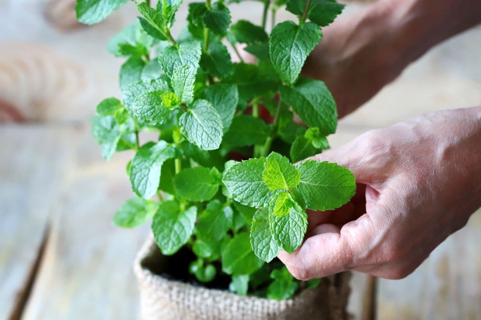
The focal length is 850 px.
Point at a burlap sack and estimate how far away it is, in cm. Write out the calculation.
Position in the image: (228, 302)
Endpoints: (141, 291), (345, 308)
Apparent size = sqrt((345 - 141)**2 + (308 - 291)**2) = 205 px
Actual size ~ 13.8 cm
Depth = focal length * actual size / apparent size = 850 * 13.8 / 205 = 57.2 cm
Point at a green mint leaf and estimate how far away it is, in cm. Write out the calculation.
Position in the image: (325, 185)
Endpoints: (300, 177), (354, 193)
Apparent size = sqrt((354 - 300)**2 + (193 - 177)**2) = 56 px
Actual size ~ 3.2 cm
Depth = focal length * actual size / apparent size = 850 * 3.2 / 56 = 48.6 cm
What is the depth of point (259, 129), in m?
0.552
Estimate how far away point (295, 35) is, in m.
0.506
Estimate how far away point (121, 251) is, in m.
0.772
